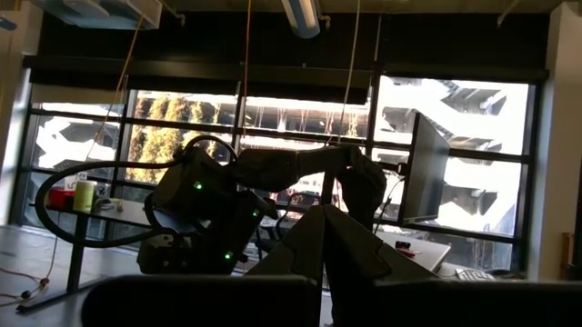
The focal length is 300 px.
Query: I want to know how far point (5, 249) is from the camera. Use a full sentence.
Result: Point (5, 249) appears at a camera distance of 3145 mm.
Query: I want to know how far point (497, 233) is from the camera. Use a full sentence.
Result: Point (497, 233) appears at a camera distance of 2925 mm.
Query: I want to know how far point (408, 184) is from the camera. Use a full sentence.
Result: Point (408, 184) appears at a camera distance of 942 mm.
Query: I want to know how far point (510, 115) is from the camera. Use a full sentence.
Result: Point (510, 115) appears at a camera distance of 2887 mm.
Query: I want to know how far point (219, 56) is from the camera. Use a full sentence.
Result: Point (219, 56) appears at a camera distance of 3351 mm.
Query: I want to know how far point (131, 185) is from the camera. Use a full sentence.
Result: Point (131, 185) appears at a camera distance of 3559 mm.
